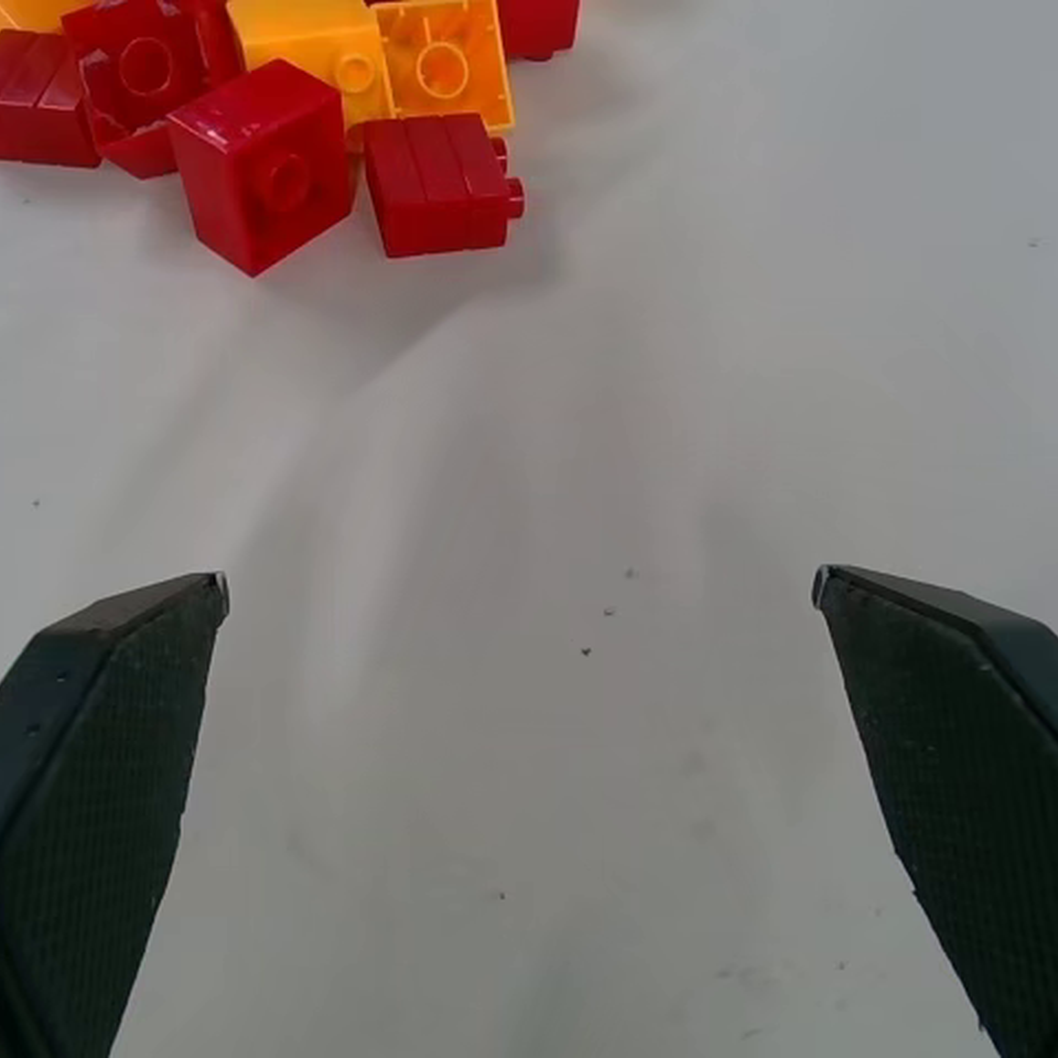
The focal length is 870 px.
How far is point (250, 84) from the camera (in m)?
0.17
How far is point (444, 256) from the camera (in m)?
0.20
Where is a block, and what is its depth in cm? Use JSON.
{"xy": [261, 144], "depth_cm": 16.7}
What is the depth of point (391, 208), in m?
0.18
